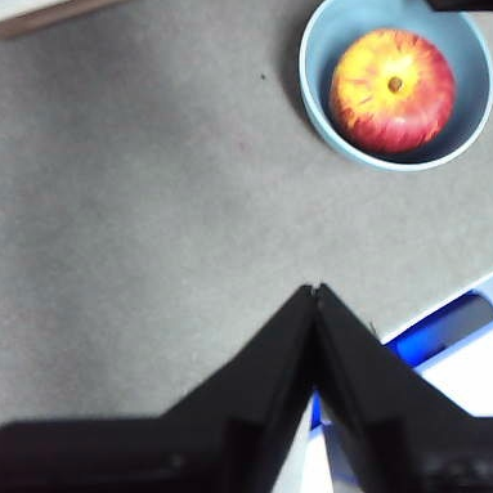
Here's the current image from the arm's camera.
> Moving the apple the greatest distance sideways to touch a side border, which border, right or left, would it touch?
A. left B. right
A
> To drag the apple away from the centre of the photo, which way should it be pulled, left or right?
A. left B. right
B
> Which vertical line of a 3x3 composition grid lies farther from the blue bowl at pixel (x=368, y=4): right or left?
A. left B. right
A
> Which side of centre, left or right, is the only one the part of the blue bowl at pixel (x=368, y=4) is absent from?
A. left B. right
A
